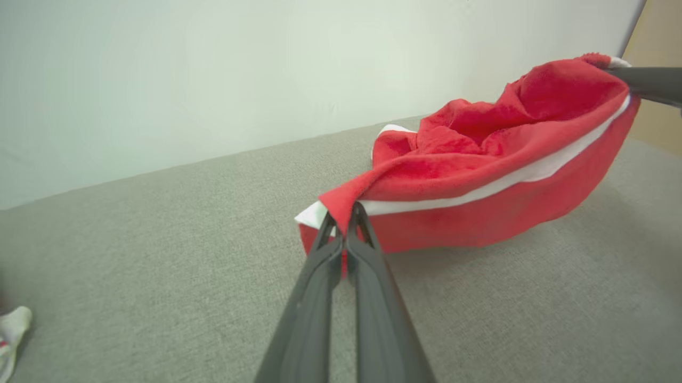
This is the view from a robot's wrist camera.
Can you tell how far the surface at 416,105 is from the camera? 67.6 centimeters
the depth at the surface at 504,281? 19.5 centimeters
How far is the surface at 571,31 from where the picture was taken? 76.8 centimeters
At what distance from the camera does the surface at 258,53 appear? 47.5 centimeters
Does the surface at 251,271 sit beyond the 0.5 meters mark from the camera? No
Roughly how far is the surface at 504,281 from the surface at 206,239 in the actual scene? 24.9 centimeters
